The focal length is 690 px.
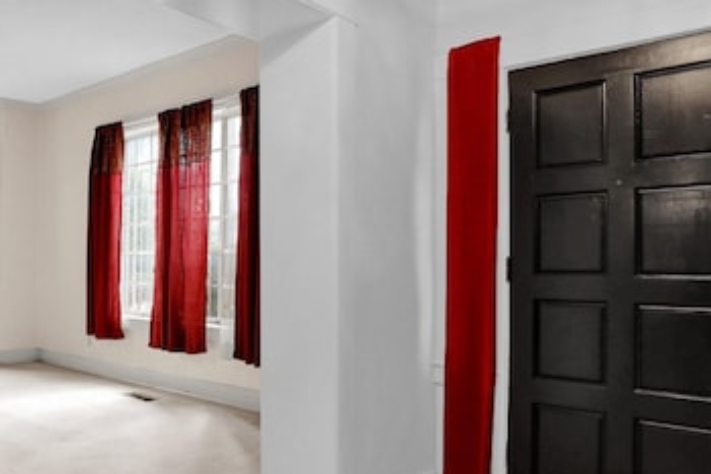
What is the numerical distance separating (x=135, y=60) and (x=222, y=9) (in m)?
3.23

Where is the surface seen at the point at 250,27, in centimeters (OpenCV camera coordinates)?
(-47, -93, 307)

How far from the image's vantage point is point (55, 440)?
425cm

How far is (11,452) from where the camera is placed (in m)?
3.95

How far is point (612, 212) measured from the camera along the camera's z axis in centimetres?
313

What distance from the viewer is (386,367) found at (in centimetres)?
322

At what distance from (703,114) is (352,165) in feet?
4.55

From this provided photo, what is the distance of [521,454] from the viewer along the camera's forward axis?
333cm

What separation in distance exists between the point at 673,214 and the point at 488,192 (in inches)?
30.2

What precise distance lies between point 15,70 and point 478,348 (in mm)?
4847

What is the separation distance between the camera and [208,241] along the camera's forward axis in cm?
536

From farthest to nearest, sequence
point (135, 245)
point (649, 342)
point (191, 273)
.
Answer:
point (135, 245), point (191, 273), point (649, 342)

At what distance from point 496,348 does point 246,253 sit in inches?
84.0

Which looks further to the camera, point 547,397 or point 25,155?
point 25,155

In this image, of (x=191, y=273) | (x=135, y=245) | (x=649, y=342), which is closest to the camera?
(x=649, y=342)

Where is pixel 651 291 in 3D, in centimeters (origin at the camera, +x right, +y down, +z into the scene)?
(120, 23, 305)

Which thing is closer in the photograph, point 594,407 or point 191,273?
point 594,407

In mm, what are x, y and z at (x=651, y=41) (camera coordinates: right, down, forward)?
(1200, -800, 3094)

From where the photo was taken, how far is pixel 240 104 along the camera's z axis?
5119mm

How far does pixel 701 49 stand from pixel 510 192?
3.03ft

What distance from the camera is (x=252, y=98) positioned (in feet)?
16.4

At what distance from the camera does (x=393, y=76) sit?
330cm
